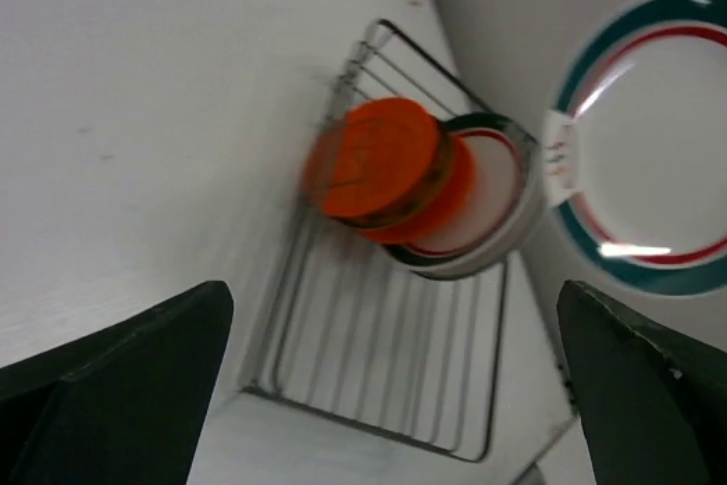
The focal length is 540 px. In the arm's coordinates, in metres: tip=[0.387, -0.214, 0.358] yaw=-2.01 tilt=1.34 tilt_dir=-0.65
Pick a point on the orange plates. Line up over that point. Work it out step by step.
Orange plates: pixel (381, 163)
Spot straight below the gripper: (82, 375)
Error right in the picture ≈ 0.207 m
Error up in the picture ≈ 0.214 m
Picture right, in the arm's axes = (cos(yaw), sin(yaw)) = (cos(-2.01), sin(-2.01)) = (-0.425, -0.905)
Picture up, in the arm's axes = (-sin(yaw), cos(yaw)) = (0.905, -0.425)
Move = error right × picture right + error up × picture up = 0.207 × (-0.425, -0.905) + 0.214 × (0.905, -0.425) = (0.106, -0.278) m
New position = tip + move = (0.387, -0.214) + (0.106, -0.278) = (0.493, -0.492) m
Length of the move = √(0.106² + (-0.278)²) = 0.298 m
Lined up before the move (within 0.02 m)? 0.298 ≥ 0.02, so no
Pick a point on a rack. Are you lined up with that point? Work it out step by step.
Rack: pixel (381, 350)
Spot straight below the gripper: (82, 375)
Error right in the picture ≈ 0.280 m
Error up in the picture ≈ 0.046 m
Picture right, in the arm's axes = (cos(yaw), sin(yaw)) = (cos(-2.01), sin(-2.01)) = (-0.425, -0.905)
Picture up, in the arm's axes = (-sin(yaw), cos(yaw)) = (0.905, -0.425)
Move = error right × picture right + error up × picture up = 0.280 × (-0.425, -0.905) + 0.046 × (0.905, -0.425) = (-0.077, -0.273) m
New position = tip + move = (0.387, -0.214) + (-0.077, -0.273) = (0.310, -0.487) m
Length of the move = √((-0.077)² + (-0.273)²) = 0.284 m
Lined up (within 0.02 m)? 0.284 ≥ 0.02, so no
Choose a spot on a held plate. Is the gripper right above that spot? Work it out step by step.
Held plate: pixel (687, 142)
Spot straight below the gripper: (82, 375)
Error right in the picture ≈ 0.254 m
Error up in the picture ≈ 0.141 m
Picture right, in the arm's axes = (cos(yaw), sin(yaw)) = (cos(-2.01), sin(-2.01)) = (-0.425, -0.905)
Picture up, in the arm's axes = (-sin(yaw), cos(yaw)) = (0.905, -0.425)
Move = error right × picture right + error up × picture up = 0.254 × (-0.425, -0.905) + 0.141 × (0.905, -0.425) = (0.020, -0.290) m
New position = tip + move = (0.387, -0.214) + (0.020, -0.290) = (0.407, -0.504) m
Length of the move = √(0.020² + (-0.290)²) = 0.291 m
Lined up (within 0.02 m)? 0.291 ≥ 0.02, so no
